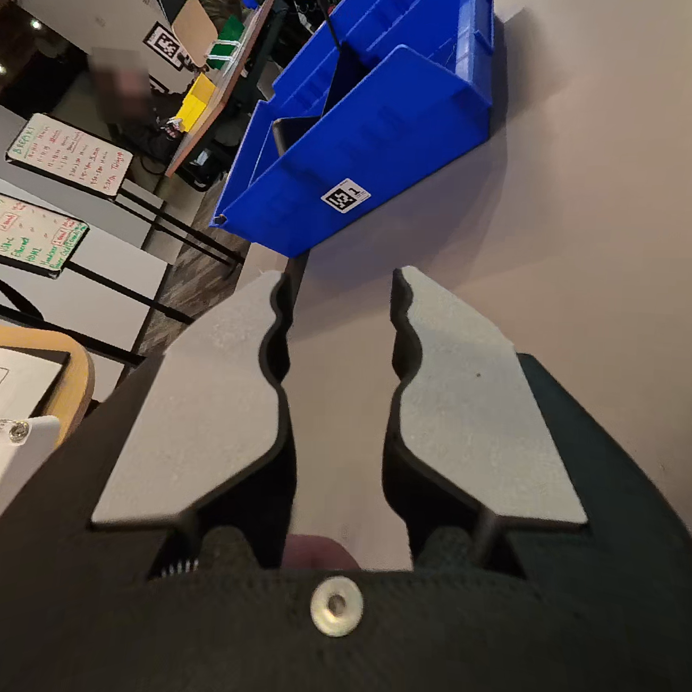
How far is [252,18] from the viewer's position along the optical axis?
2.453 meters

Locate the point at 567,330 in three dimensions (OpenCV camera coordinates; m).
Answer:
(0.111, -0.010, 0.215)

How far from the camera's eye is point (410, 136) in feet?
1.031

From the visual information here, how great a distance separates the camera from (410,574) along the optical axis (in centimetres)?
5.5

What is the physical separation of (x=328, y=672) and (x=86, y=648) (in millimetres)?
26

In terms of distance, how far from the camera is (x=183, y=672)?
47mm

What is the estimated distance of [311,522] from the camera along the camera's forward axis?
303 millimetres

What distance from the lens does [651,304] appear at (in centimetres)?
18.9

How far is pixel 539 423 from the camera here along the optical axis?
0.078 m

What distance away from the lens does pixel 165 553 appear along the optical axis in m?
0.062

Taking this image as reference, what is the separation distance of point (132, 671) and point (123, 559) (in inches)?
0.60

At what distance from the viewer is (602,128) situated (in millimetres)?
241

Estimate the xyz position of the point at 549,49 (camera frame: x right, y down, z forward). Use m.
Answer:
(0.152, -0.222, 0.300)

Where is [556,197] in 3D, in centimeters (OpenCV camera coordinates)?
(12.6, -9.0, 24.8)

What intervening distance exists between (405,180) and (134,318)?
464.4 cm
